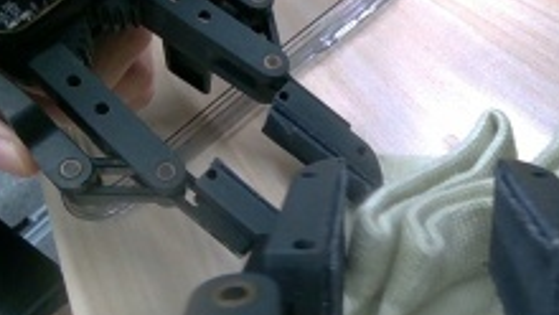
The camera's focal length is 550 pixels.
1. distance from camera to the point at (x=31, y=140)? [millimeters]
Estimated at 146 millimeters.
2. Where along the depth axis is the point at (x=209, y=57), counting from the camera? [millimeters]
I'd estimate 169 millimeters.
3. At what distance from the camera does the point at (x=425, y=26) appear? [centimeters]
It's about 21.3 centimeters away.
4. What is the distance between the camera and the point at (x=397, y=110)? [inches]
The depth is 7.8 inches.
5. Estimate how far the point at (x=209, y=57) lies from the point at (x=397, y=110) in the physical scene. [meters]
Somewhere around 0.071 meters.
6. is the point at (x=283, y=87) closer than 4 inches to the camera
nope
